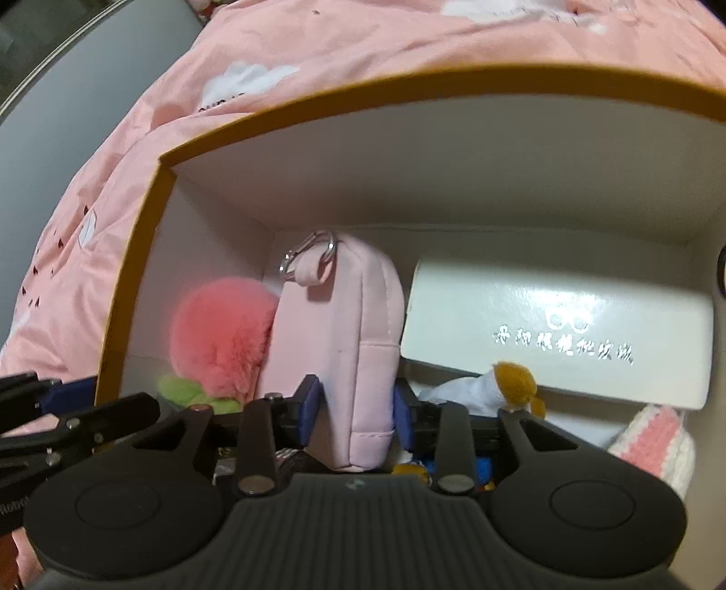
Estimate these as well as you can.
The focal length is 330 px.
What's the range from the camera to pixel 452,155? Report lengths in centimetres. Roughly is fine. 13 cm
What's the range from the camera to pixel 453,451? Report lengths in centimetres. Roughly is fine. 7 cm
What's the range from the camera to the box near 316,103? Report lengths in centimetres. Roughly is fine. 11 cm
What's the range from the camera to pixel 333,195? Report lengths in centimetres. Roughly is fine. 19 cm
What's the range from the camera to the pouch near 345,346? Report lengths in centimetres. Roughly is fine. 15 cm
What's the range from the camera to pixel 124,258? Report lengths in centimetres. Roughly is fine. 16 cm
